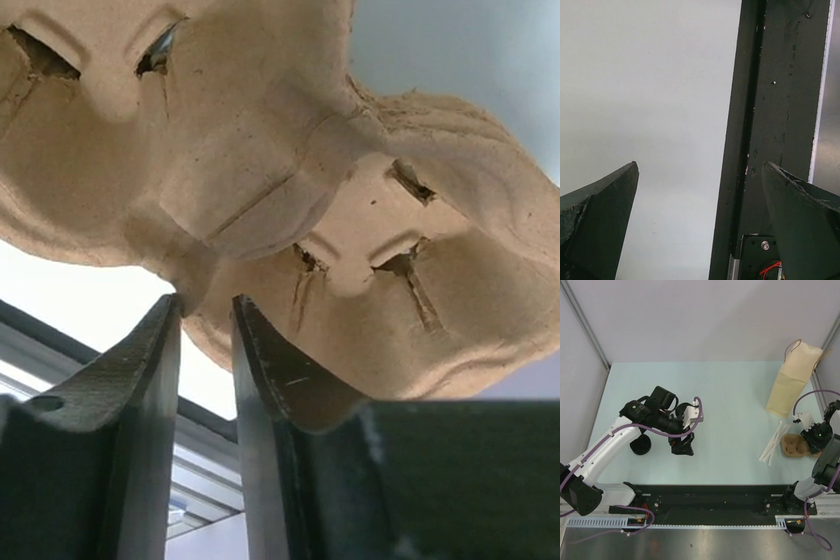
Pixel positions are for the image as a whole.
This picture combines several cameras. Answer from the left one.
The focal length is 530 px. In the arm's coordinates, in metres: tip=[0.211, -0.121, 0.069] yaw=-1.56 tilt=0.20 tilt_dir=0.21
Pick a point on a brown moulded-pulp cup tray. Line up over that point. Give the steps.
Brown moulded-pulp cup tray: at (176, 118)
Where the gripper would land: (203, 302)
Offset right in the picture ≈ -0.006 m
Offset up in the picture ≈ 0.052 m
Picture right, in the arm's axes = (cos(yaw), sin(yaw)) = (cos(-1.56), sin(-1.56)) = (0.011, -1.000)
Picture up, in the arm's axes = (-sin(yaw), cos(yaw)) = (1.000, 0.011)
Move = offset right * picture right + offset up * picture up = -0.006 * (0.011, -1.000) + 0.052 * (1.000, 0.011) = (0.052, 0.007) m
New position = tip + move = (0.211, -0.121) + (0.052, 0.007) = (0.263, -0.114) m
Distance to move = sqrt(0.052^2 + 0.007^2) = 0.052 m
Lined up to begin with (within 0.02 m)? 0.052 >= 0.02, so no
